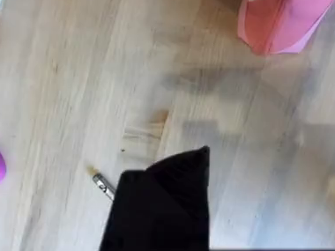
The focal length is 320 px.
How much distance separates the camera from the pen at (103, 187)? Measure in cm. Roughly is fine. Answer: 41 centimeters
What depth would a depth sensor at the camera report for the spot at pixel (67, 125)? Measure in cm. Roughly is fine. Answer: 42 centimeters
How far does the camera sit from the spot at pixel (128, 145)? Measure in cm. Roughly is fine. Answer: 40 centimeters
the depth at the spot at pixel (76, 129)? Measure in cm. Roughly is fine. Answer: 42 centimeters
